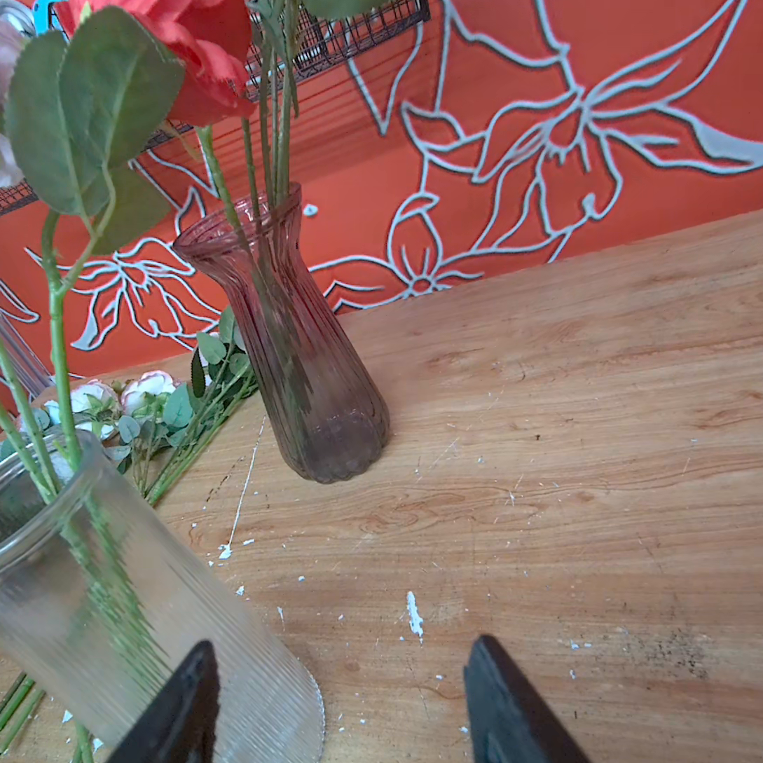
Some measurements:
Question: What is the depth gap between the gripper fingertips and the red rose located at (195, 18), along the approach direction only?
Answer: 15.3 cm

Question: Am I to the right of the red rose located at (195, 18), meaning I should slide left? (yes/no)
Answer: yes

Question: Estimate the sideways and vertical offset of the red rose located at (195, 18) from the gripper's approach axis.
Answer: left 5.3 cm, then up 12.5 cm

